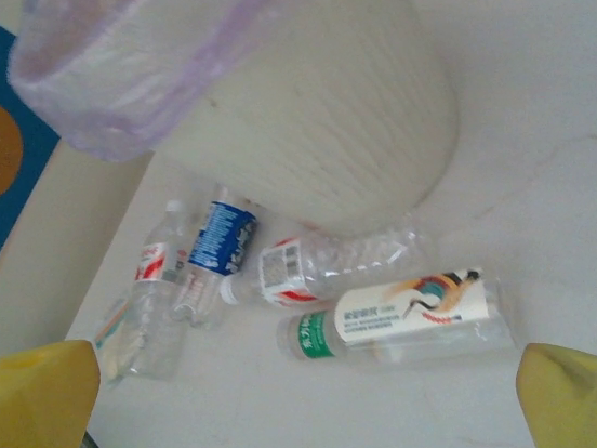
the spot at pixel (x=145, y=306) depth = 50.9 cm.
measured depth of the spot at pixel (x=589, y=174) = 32.5 cm.
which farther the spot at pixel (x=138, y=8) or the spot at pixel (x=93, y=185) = The spot at pixel (x=93, y=185).
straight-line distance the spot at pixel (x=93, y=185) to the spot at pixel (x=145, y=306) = 35.6 cm.
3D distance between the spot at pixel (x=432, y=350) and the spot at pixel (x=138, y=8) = 29.4 cm.
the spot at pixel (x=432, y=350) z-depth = 32.5 cm.
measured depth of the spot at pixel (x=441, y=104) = 36.1 cm.
